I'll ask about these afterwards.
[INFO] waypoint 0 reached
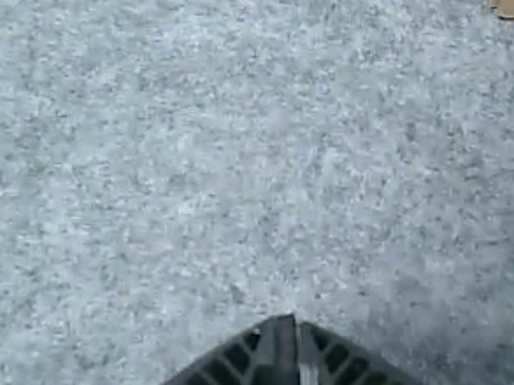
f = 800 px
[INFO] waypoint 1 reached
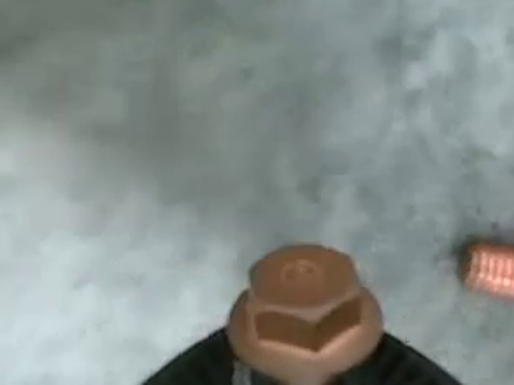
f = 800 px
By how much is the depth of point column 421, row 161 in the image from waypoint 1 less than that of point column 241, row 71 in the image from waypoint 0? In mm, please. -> 34
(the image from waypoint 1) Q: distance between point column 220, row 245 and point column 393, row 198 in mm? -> 30
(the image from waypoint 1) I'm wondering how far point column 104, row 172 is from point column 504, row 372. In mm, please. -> 88
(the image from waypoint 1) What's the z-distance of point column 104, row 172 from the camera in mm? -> 123
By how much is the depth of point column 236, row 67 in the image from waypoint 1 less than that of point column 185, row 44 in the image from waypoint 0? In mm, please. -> 46
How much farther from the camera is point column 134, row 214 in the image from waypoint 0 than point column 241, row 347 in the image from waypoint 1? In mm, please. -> 39
